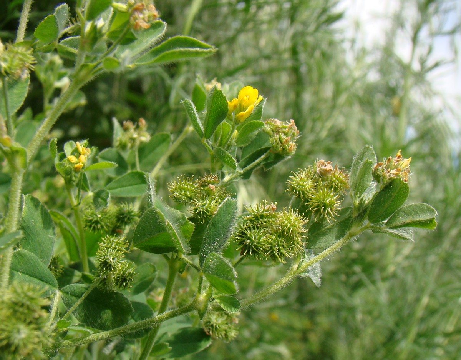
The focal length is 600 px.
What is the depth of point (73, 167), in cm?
10.0
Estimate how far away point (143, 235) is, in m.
0.094
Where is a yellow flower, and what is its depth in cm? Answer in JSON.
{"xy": [244, 103], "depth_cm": 10.2}
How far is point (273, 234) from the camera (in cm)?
9.9
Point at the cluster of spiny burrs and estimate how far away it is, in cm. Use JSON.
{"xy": [270, 233], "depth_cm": 9.9}
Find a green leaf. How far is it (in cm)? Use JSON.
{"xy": [176, 50], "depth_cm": 9.9}
